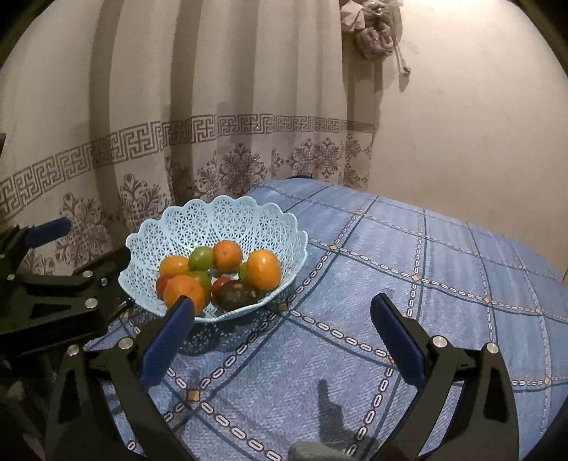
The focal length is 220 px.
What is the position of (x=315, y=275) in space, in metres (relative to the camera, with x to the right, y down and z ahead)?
(0.041, 0.050, 0.263)

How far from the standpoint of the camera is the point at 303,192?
1.600 ft

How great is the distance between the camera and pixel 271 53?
1.280 feet

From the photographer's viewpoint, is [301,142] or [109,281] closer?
[109,281]

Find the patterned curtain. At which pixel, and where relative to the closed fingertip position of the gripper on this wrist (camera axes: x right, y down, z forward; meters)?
(212, 105), offset (-0.124, -0.264, 0.196)

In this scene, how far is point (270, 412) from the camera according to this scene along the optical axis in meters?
0.125

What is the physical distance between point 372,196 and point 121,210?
0.546 meters

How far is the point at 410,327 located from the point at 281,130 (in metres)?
0.623

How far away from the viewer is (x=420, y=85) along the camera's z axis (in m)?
0.714

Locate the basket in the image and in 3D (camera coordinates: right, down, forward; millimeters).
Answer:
(230, 216), at (-77, -27, 318)

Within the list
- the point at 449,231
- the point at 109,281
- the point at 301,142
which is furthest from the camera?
the point at 301,142

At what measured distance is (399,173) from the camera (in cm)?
98.4

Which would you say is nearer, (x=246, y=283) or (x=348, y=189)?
(x=246, y=283)

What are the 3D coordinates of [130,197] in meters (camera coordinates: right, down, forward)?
(-0.232, -0.056, 0.272)

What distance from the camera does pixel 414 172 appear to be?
0.931 metres

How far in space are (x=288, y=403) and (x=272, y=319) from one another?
87 millimetres

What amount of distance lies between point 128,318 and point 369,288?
0.926ft

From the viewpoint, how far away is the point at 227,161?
49.1 cm

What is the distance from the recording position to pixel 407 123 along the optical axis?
0.851 meters
